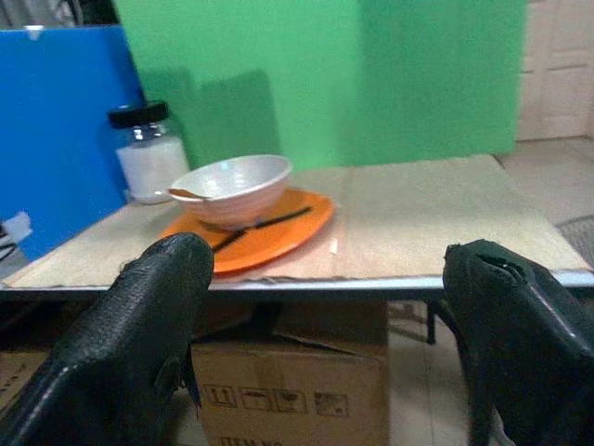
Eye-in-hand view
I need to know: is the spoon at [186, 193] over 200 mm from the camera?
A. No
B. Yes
B. Yes
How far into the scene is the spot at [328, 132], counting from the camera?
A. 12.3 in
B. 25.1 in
B. 25.1 in
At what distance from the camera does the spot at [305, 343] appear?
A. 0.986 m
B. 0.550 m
B. 0.550 m
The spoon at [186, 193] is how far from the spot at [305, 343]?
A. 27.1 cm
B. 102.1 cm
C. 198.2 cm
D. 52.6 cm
A. 27.1 cm
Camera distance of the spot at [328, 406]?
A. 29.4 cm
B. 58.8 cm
B. 58.8 cm
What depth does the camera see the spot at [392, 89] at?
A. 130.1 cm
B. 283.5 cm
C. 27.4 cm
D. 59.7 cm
D. 59.7 cm
